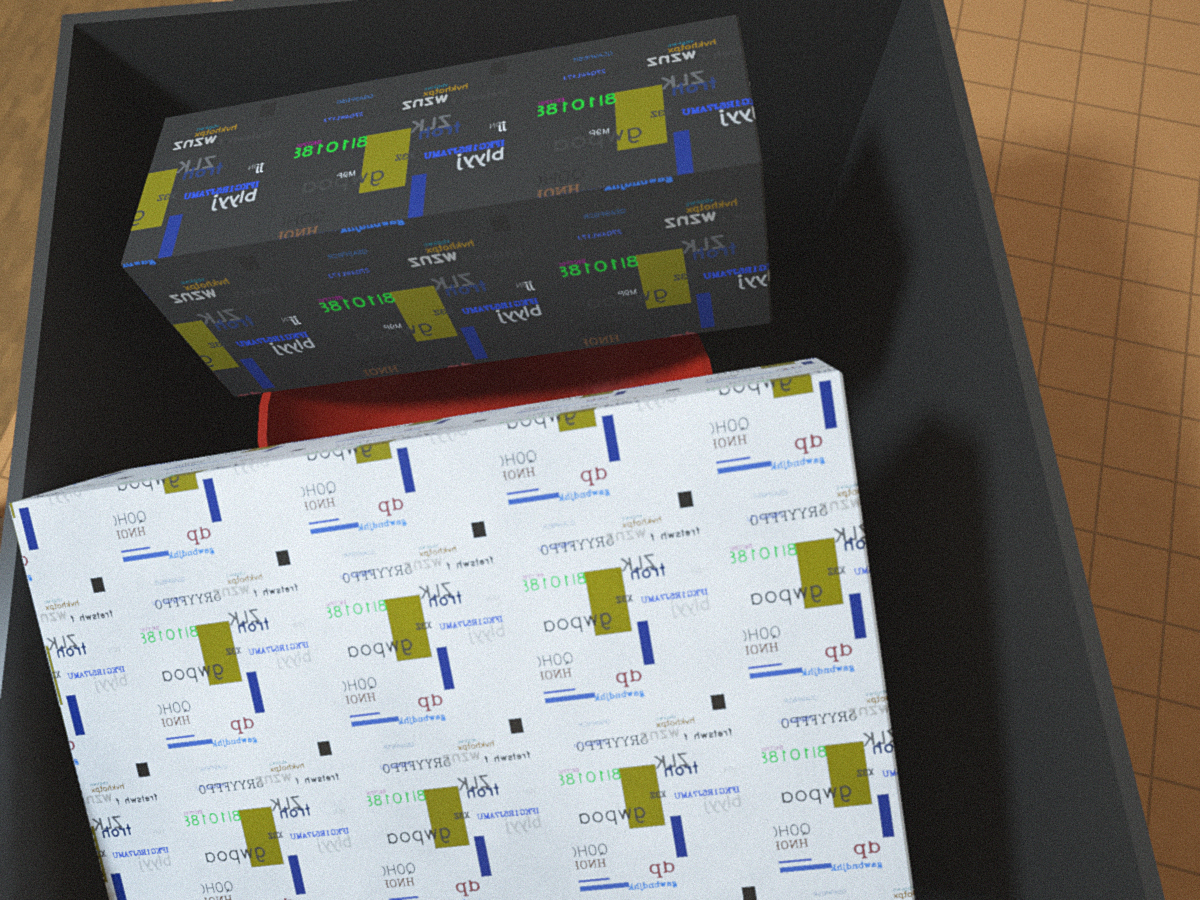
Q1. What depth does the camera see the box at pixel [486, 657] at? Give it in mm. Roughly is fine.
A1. 263

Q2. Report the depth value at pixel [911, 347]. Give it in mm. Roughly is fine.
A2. 386

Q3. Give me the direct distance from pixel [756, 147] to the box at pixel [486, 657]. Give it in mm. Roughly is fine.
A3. 160

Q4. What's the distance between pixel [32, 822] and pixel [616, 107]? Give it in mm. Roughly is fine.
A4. 265

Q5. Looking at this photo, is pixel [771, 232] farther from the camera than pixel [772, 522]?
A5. yes

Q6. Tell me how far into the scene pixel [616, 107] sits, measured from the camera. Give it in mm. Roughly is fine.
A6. 301

